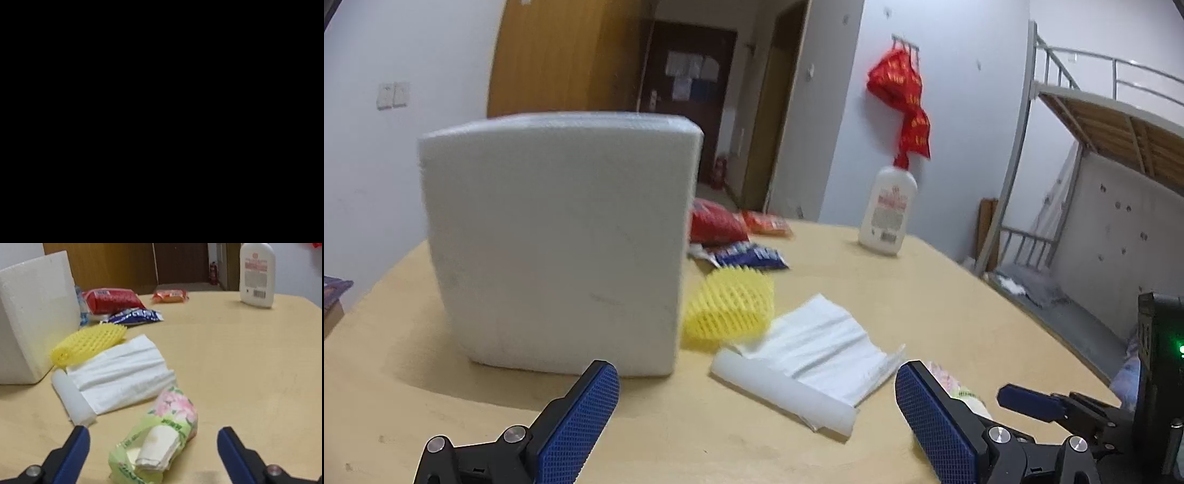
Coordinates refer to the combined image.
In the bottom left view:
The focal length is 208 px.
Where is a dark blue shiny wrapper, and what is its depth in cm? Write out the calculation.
Pixel: (136, 317)
Edges: (101, 322), (159, 313)
Size in pixels = sqrt((159 - 101)^2 + (322 - 313)^2) = 59 px
Real size: about 11.1 cm
Depth = focal length * real size / size in pixels = 208 * 11.1 / 59 = 39.1 cm
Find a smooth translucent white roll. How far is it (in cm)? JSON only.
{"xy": [73, 397], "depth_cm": 20.7}
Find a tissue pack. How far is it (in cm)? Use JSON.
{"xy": [156, 441], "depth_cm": 12.3}
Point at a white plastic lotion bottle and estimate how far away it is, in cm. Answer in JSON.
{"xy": [257, 279], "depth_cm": 35.8}
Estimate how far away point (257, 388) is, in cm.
19.9
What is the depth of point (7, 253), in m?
1.037
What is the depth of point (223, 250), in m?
2.715
